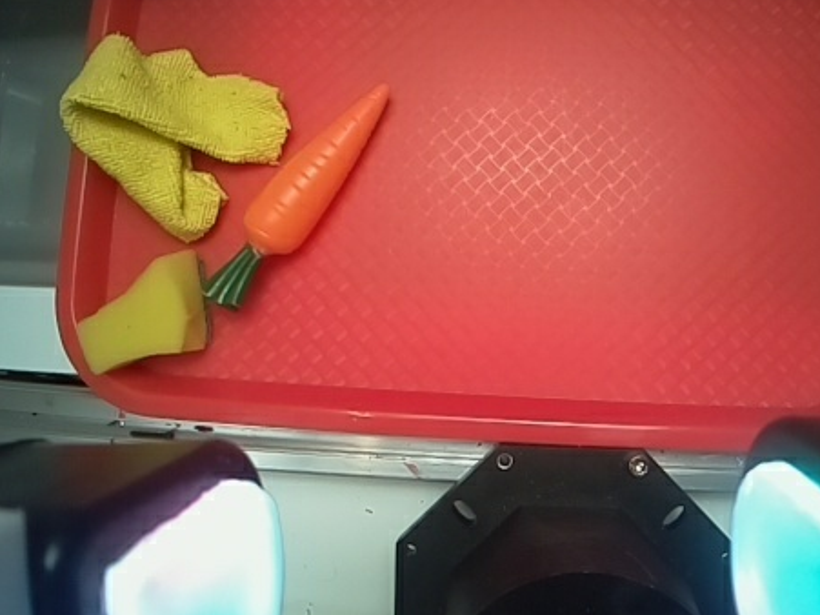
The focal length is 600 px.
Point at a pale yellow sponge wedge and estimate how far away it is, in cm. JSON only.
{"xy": [155, 317], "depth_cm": 26.7}
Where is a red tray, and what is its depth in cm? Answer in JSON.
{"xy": [624, 221], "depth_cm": 28.8}
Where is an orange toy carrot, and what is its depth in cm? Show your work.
Location: (280, 217)
Edge pixels: (277, 175), (323, 213)
Size in pixels = √((323 - 277)² + (213 - 175)²) = 60 px
Actual size ≈ 2.7 cm
Distance from the camera = focal length · actual size / size in pixels = 600 · 2.7 / 60 = 27.0 cm
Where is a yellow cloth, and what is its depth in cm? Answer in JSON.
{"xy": [211, 111], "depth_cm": 28.4}
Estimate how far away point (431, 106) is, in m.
0.296
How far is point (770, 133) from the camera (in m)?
0.290
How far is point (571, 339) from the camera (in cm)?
28.3
